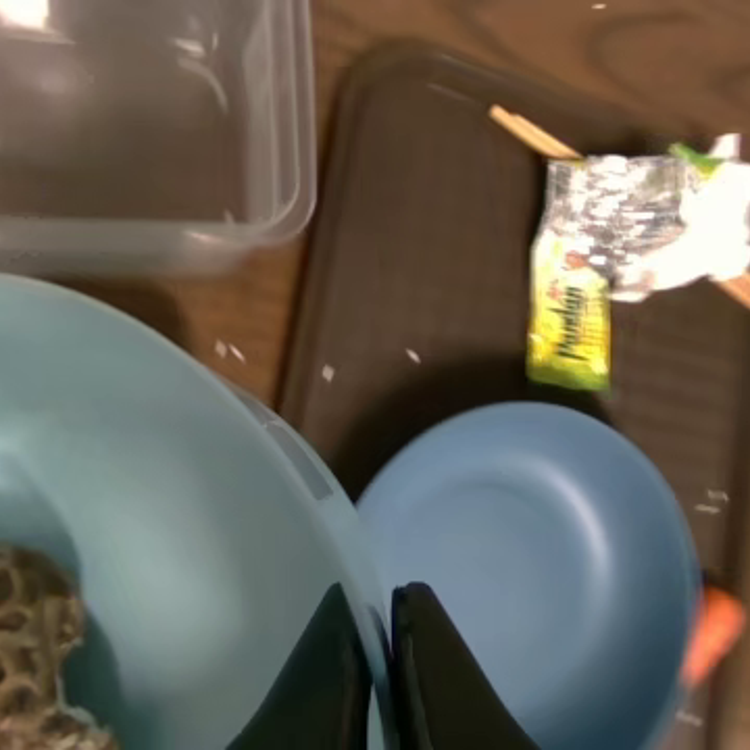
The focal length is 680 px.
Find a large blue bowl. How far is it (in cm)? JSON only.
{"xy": [521, 511], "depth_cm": 37.2}
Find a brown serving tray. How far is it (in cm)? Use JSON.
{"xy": [409, 340], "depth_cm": 36.0}
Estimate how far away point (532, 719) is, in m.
0.364
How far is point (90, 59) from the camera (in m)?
0.318
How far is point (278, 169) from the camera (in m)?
0.257
